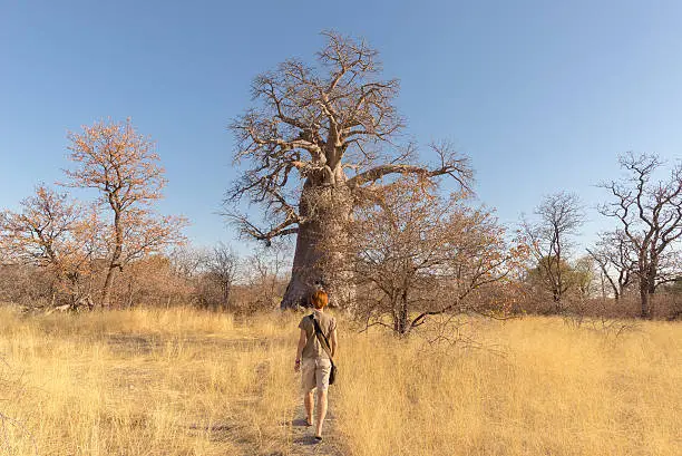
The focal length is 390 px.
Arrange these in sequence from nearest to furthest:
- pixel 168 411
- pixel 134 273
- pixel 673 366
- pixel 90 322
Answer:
pixel 168 411, pixel 673 366, pixel 90 322, pixel 134 273

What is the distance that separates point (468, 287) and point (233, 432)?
3.92 meters

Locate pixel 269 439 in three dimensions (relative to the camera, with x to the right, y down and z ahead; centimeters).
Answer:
(-63, 184, 335)

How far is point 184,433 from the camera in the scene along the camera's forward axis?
3383 millimetres

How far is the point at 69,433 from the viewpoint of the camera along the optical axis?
320cm

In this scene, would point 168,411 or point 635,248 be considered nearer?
point 168,411

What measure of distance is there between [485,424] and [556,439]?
61 cm

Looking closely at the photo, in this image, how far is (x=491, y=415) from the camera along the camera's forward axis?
4.05m

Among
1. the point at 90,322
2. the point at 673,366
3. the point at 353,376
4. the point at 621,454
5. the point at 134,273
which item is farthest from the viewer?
the point at 134,273

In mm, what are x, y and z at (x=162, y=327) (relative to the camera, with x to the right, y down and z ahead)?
(-4601, 2551, 9906)

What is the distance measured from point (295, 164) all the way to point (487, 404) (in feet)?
26.2

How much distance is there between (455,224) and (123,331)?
27.0 feet

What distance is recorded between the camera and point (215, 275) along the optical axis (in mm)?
17750

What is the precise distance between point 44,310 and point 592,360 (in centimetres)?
1406

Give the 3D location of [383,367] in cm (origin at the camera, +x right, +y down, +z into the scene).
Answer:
(59, 193, 533)

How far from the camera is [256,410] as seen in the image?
161 inches

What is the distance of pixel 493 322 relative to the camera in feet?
22.2

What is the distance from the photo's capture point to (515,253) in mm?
5684

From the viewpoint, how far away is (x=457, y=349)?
609 centimetres

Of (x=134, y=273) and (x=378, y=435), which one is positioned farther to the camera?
(x=134, y=273)

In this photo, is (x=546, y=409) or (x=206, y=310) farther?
(x=206, y=310)

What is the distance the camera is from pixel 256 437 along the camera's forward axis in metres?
3.36

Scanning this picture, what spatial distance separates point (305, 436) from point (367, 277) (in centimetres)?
306
